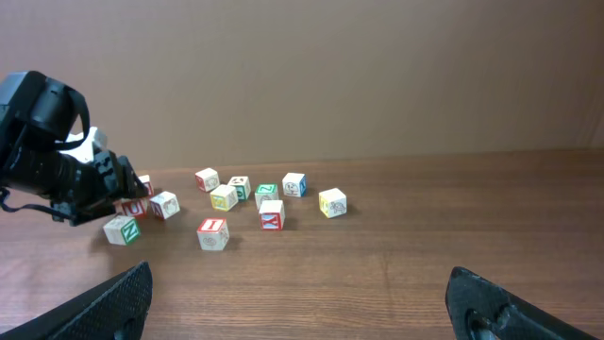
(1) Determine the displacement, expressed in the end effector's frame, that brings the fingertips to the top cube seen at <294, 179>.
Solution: left: 9 mm; down: 153 mm; forward: 378 mm
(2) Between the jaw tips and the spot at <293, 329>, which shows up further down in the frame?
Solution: the spot at <293, 329>
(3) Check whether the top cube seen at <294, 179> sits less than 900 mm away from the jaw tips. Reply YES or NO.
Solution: YES
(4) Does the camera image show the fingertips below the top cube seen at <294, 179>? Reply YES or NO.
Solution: YES
